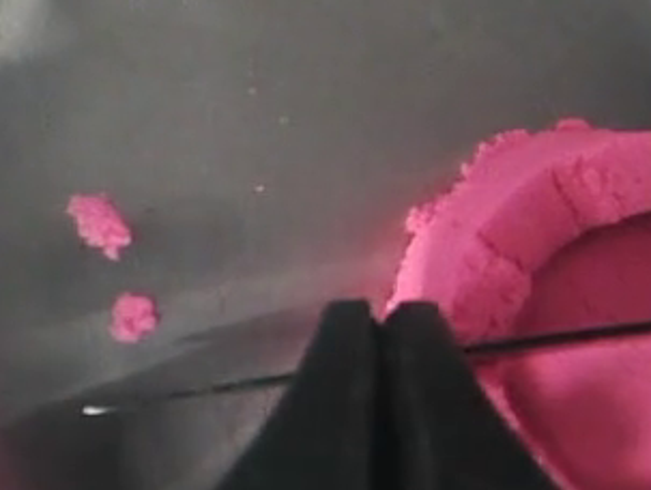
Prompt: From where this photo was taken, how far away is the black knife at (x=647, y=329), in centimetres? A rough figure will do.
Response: 15

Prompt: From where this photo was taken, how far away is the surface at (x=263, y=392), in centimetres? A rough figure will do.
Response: 16

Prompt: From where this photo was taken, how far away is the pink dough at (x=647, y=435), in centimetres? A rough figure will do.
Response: 15

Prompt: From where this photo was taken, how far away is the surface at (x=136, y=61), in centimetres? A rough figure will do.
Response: 16

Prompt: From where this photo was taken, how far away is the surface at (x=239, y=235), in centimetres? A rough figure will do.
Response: 16

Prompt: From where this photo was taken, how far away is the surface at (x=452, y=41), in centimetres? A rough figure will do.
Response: 17

